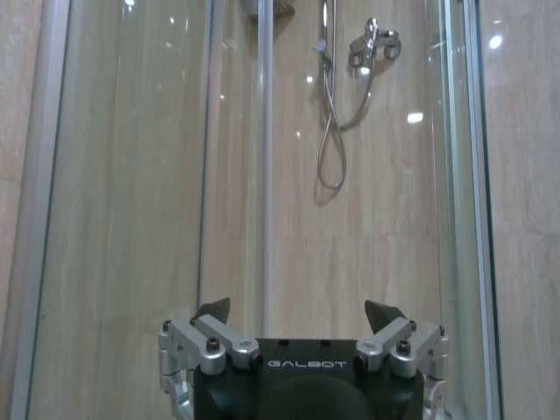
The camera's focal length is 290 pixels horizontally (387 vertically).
In this image, the depth of the shower @ column 329, row 77 is roughly 1.226m.
Taking depth into account, point column 492, row 38 and point column 365, row 172 are 0.561m apart.
The depth of point column 326, row 78 is 1.227m.
Point column 492, row 38 has a depth from the camera of 1.014m.
Depth-wise, of point column 339, row 237 and point column 268, row 101, the nearer is point column 268, row 101.
From the look of it, point column 365, row 172 is 1.123m from the camera.
Looking through the camera, point column 405, row 159 is about 1.081m away.
From the lens, point column 404, row 116 is about 1.103m away.
